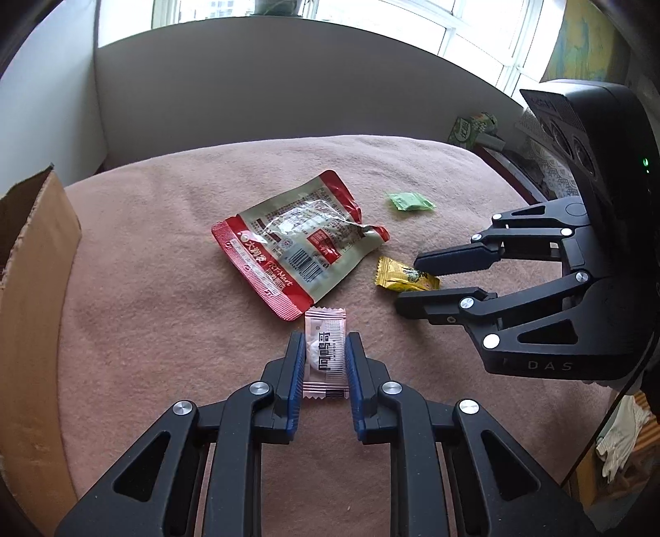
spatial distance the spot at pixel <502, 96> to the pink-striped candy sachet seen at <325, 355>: 1.113 m
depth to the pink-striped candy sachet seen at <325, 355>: 0.117 m
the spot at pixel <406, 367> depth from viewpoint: 0.125 m
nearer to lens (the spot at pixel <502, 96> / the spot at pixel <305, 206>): The spot at pixel <305, 206>
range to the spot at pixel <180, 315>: 0.119 m
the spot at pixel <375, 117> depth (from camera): 0.629 m
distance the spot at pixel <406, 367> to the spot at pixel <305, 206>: 0.120 m
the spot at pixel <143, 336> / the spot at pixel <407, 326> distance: 0.148 m
